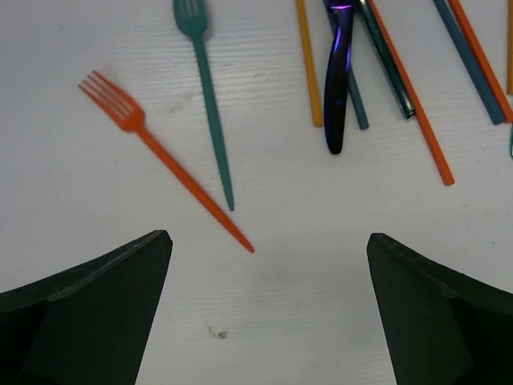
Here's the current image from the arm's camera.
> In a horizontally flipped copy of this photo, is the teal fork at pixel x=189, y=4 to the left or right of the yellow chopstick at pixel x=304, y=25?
Right.
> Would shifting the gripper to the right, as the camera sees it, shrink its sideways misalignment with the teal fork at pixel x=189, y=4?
No.
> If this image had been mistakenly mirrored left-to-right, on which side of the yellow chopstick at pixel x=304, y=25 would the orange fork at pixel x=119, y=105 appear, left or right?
Right.
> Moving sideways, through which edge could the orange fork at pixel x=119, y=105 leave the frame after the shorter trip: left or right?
Left.
